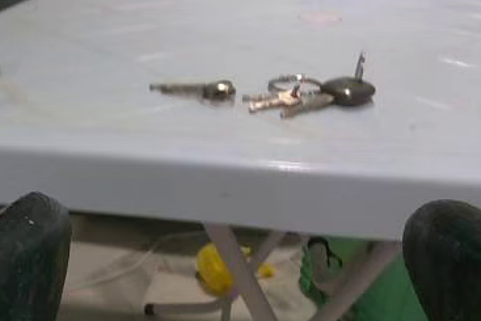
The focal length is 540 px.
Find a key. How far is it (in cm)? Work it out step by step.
Location: (214, 91)
Opposite edges: (153, 91), (235, 91)
Span in the image = 235 - 153 = 82 px
True span ≈ 6.1 cm
Distance = focal length * true span / span in the image = 540 * 6.1 / 82 = 40.2 cm
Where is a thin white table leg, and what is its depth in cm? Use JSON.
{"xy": [362, 270], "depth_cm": 55.0}
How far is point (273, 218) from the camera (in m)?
0.301
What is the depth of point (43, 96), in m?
0.390
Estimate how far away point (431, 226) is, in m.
0.094
